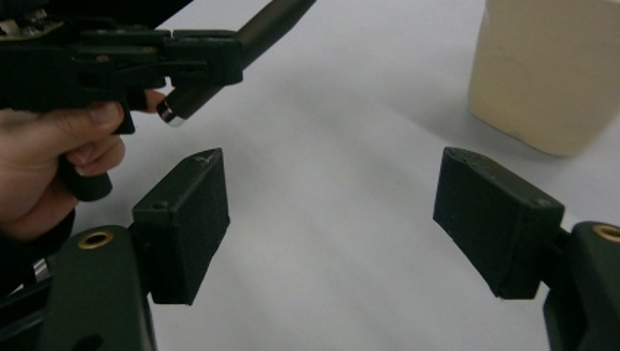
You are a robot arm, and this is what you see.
Compute the norm of the vector from the surface at 287,215 to the cup @ 552,69. No need to be exact. Write numbers in words.

Eighteen centimetres.

How do the surface at 236,201 and the cup @ 552,69 compare, which is closer to the camera?

The cup @ 552,69.

Out of the surface at 496,79 and the surface at 287,215, which is closer in?

The surface at 496,79.

Which of the surface at 436,34 and the surface at 351,160 is at the front, depth-wise?

The surface at 351,160.

In terms of depth, which comes first from the camera: the surface at 108,111 or the surface at 462,240?

The surface at 462,240.

how far apart the surface at 108,111 and the surface at 351,160
No need to be exact. Write numbers in words.

Sixteen centimetres.

